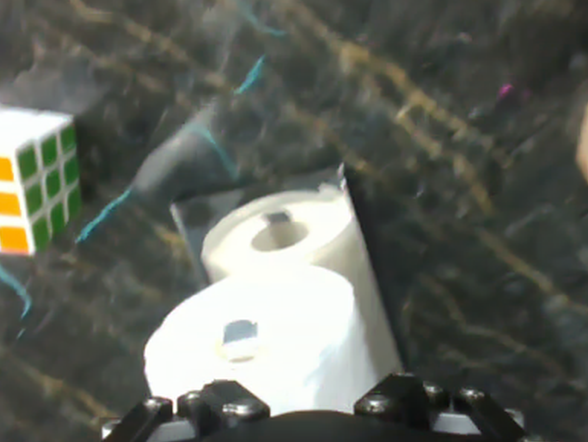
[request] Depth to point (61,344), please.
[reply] 429 mm from the camera.
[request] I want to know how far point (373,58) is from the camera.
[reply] Maybe 312 mm.
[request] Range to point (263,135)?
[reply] Somewhere near 340 mm.
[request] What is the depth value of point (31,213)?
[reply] Point (31,213) sits about 325 mm away.
